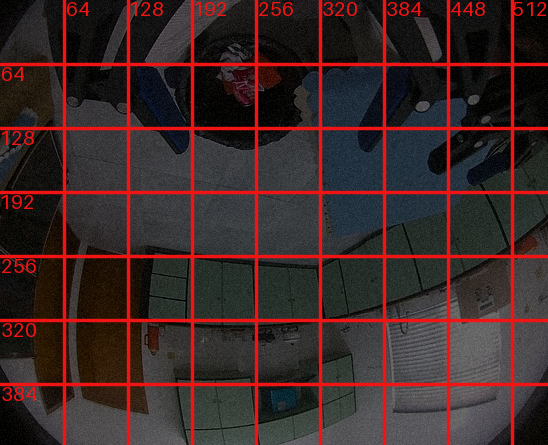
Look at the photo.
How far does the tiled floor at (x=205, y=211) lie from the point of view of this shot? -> 1.44 m
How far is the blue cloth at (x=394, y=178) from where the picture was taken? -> 0.45 m
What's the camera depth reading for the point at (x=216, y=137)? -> 0.58 m
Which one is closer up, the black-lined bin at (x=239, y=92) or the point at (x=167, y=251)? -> The black-lined bin at (x=239, y=92)
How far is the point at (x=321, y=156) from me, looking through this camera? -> 0.38 m
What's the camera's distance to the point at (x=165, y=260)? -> 1.86 m
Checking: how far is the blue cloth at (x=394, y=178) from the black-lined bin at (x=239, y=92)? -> 0.52 m
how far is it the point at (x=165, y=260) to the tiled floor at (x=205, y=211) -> 0.87 m
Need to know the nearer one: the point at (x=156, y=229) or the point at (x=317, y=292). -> The point at (x=156, y=229)
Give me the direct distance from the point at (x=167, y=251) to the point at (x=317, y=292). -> 1.85 m
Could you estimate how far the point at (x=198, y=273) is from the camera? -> 1.96 m
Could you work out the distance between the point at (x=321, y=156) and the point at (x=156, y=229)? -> 1.66 m
